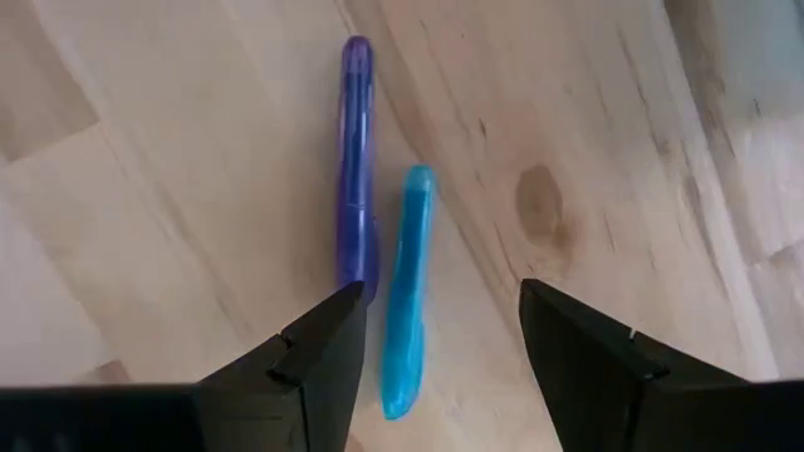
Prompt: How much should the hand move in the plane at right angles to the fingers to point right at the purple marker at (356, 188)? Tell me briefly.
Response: Adjust 2.7 centimetres left and 2.1 centimetres up.

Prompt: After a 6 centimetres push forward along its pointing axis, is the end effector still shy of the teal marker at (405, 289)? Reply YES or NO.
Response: NO

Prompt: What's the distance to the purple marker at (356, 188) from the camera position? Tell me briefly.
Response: Roughly 12.9 centimetres from the viewpoint.

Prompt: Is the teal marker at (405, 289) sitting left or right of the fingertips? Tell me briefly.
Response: From what I can see, left.

